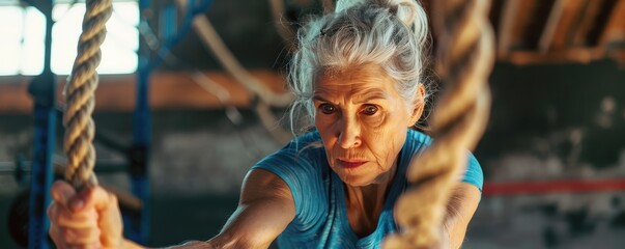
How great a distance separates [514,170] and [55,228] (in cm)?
462

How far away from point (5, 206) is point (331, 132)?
14.6ft

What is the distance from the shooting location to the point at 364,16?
4.08ft

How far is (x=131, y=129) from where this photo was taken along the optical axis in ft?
17.0

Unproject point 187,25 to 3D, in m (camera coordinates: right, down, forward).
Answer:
(-0.41, -0.33, 2.72)

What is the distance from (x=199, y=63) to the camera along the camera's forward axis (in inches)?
206

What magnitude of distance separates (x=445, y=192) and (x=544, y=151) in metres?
4.77

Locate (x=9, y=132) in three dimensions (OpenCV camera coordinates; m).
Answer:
(-1.88, 0.05, 5.13)

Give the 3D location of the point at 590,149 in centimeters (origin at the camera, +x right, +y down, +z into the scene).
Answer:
(170, 16, 504)

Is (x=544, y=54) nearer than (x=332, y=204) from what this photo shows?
No

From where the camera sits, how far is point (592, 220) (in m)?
4.97

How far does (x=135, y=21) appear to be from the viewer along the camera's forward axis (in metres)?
5.30

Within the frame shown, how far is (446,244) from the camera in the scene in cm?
97

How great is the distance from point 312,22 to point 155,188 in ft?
13.0

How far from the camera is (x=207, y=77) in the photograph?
198 inches

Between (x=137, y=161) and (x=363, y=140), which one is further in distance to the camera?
(x=137, y=161)

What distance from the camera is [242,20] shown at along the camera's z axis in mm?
5324

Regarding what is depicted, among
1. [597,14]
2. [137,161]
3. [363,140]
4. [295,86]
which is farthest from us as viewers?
[597,14]

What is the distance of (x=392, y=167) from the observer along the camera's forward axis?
1.34 m

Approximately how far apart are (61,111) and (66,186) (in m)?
1.56

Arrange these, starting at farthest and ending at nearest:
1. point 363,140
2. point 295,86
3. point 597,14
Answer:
1. point 597,14
2. point 295,86
3. point 363,140

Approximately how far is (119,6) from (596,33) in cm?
290
